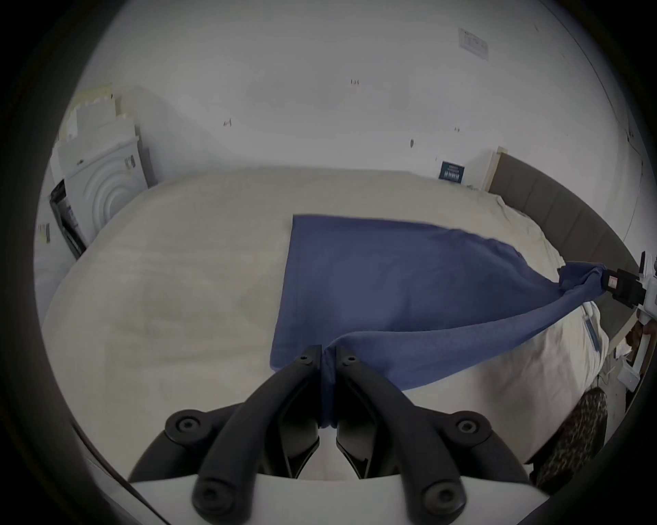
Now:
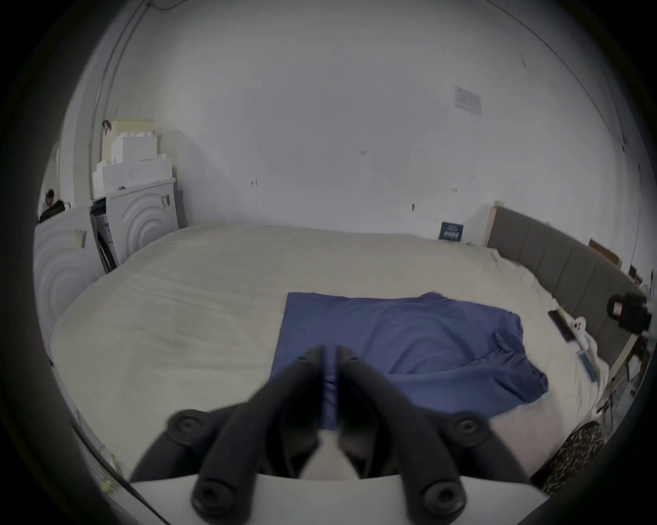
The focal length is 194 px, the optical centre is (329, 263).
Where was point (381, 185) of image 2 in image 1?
[376, 117]
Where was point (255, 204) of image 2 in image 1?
[231, 147]
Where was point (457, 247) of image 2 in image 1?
[460, 189]
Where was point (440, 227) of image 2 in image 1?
[441, 167]
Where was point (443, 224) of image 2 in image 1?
[444, 163]
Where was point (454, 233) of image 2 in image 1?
[455, 174]
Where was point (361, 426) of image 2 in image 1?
on the gripper
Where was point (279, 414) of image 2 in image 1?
on the gripper
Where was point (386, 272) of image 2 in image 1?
[394, 211]
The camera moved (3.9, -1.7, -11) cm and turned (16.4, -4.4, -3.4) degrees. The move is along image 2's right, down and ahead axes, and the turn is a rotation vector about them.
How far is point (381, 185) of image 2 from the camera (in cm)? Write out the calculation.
Same point in image 1: (376, 117)
Lens distortion: too large to triangulate
Depth ≈ 104.4 cm
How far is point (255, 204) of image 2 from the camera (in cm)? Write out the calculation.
Same point in image 1: (231, 147)
Lens distortion: too large to triangulate
Depth ≈ 114.4 cm
